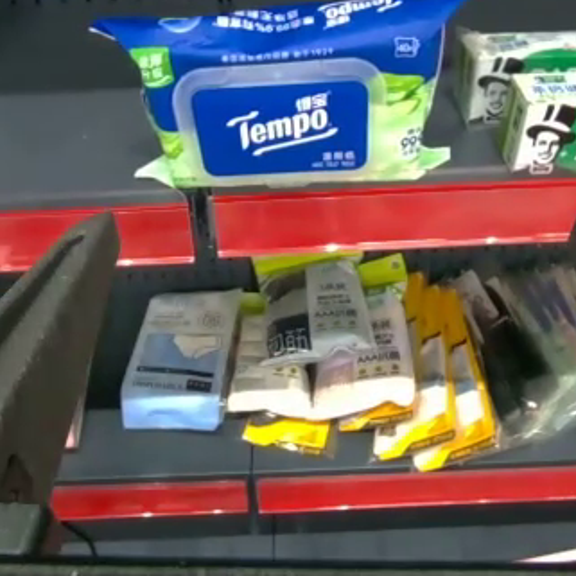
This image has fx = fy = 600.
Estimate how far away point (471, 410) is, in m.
0.64
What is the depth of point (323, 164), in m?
0.35
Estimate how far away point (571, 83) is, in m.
0.35
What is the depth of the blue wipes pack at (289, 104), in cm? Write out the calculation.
True span ≈ 9.7 cm
Edge pixels: (281, 8), (297, 183)
Span in the image = sqrt((297 - 281)^2 + (183 - 8)^2) = 176 px
Depth = focal length * true span / span in the image = 600 * 9.7 / 176 = 33.1 cm
